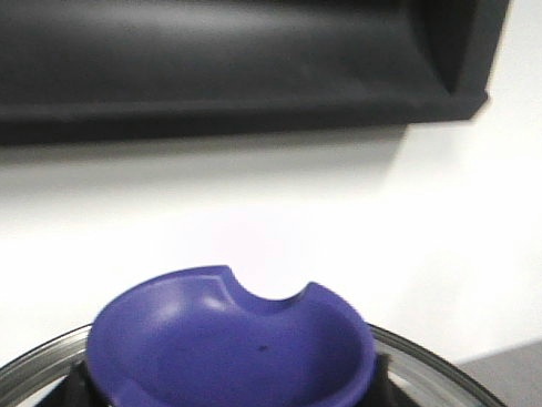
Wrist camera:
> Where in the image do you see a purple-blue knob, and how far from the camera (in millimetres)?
x=232, y=372, 117 millimetres
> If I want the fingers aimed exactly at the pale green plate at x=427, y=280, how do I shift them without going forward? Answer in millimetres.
Pale green plate not found
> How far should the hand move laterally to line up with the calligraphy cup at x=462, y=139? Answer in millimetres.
Can't see any calligraphy cup
